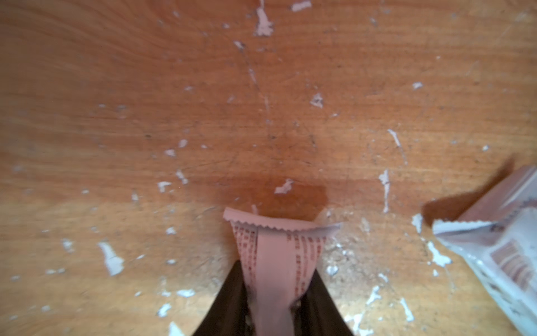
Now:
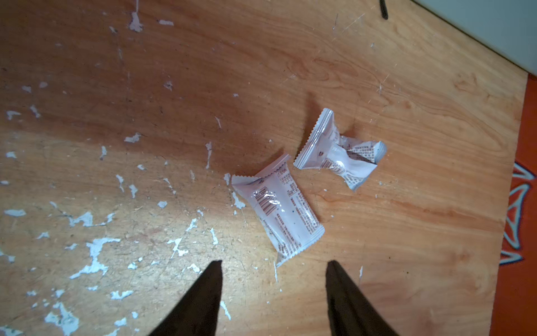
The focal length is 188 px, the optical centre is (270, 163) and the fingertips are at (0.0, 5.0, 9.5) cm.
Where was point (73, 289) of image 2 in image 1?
out of view
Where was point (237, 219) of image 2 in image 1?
[440, 282]
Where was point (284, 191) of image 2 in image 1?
out of view
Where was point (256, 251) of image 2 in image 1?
[475, 329]
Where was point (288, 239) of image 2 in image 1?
out of view
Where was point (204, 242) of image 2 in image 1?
[394, 319]
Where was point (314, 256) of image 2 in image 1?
out of view
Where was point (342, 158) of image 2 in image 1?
out of view
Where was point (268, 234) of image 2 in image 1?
[508, 310]
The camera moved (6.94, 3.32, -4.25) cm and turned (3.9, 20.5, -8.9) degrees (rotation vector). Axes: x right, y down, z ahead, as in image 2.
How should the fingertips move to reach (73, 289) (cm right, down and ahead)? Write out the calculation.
In image 1: out of view, so can't triangulate
Estimated depth ≈ 12.8 cm
Right of the camera ≈ -13.5 cm
Down from the camera ≈ 8.1 cm
Offset = (right, down, depth) - fingertips = (-13.5, 8.1, 12.8) - (0.0, 5.0, 9.5) = (-13.5, 3.1, 3.3) cm
Would closing now pinch that exact spot? no
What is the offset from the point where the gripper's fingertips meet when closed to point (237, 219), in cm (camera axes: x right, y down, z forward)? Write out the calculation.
In image 1: (440, 282)
Lens distortion: small
Without the rotation = (440, 282) rotated by (-3.9, -20.5, 8.9) degrees = (333, 292)
Shift in x = 333 - 237 = 96 px
Pixels from centre = 333 - 270 = 63 px
Depth = (focal length · move right - pixels from centre · move ahead) / shift = (188 · 6.94 - 63 · (-4.25)) / 96 = (1304.72 - (-267.75)) / 96 = 1572.47 / 96 = 16.4 cm
Right of the camera ≈ -2.9 cm
Down from the camera ≈ 4.6 cm
Offset = (right, down, depth) - fingertips = (-2.9, 4.6, 16.4) - (0.0, 5.0, 9.5) = (-2.9, -0.4, 6.9) cm
Would closing now pinch that exact spot? no
